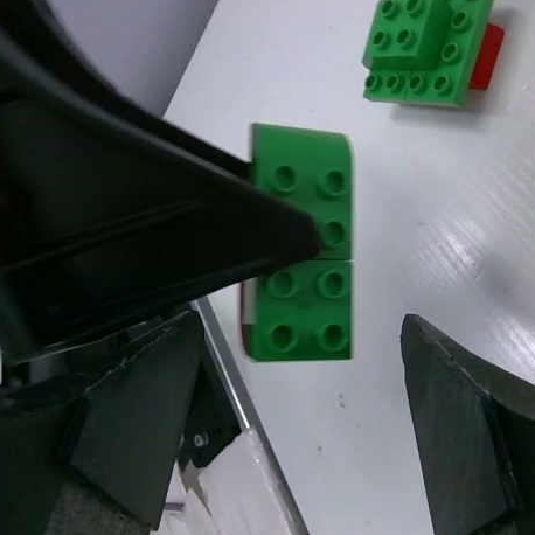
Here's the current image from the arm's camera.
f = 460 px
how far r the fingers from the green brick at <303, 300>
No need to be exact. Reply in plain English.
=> Distance from the fingertips to the green brick at <303, 300>: 14 millimeters.
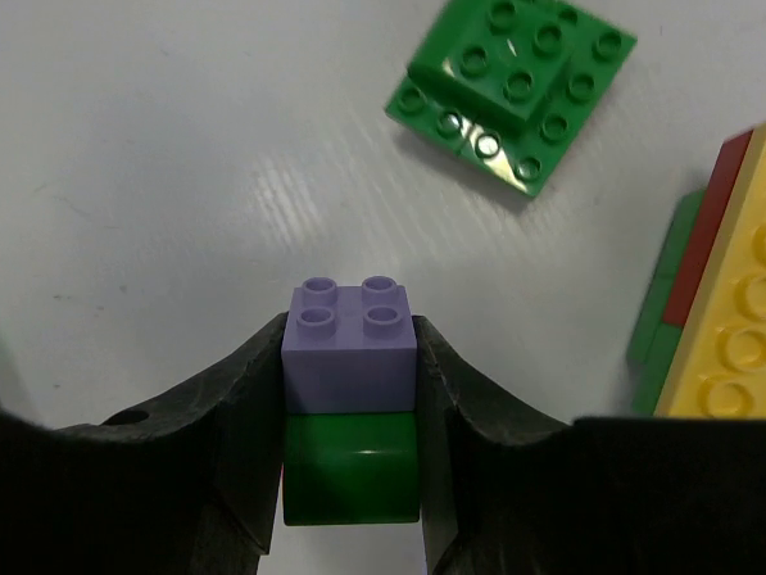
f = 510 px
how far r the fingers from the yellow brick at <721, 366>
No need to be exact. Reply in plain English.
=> Distance from the fingertips to the yellow brick at <721, 366>: 109 millimeters.
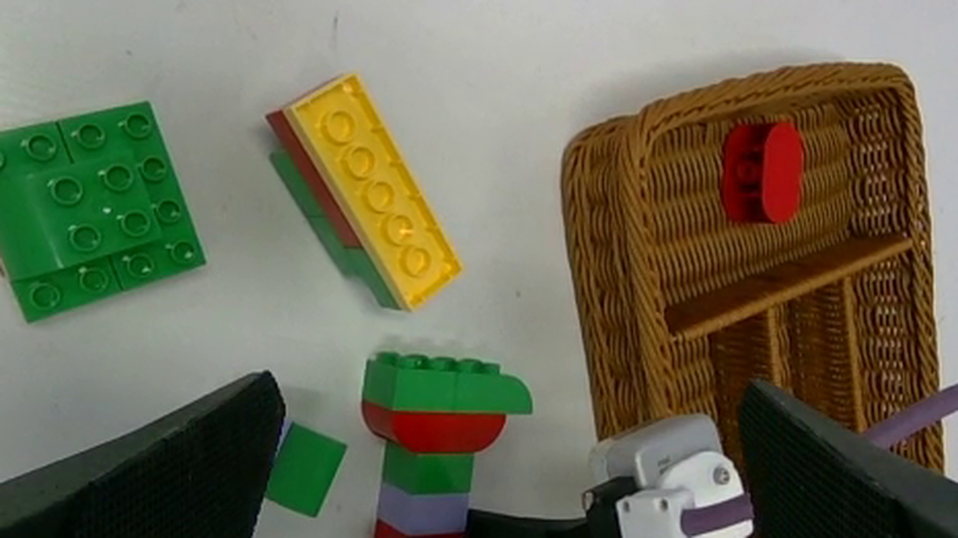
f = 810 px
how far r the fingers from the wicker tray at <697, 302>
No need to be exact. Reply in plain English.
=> Distance from the fingertips to the wicker tray at <697, 302>: 351 millimeters.
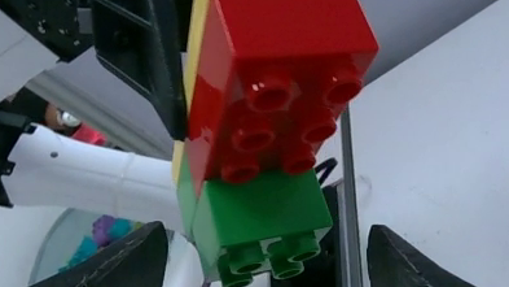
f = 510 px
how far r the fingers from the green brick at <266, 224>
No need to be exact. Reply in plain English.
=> Distance from the fingertips to the green brick at <266, 224>: 19 millimeters.
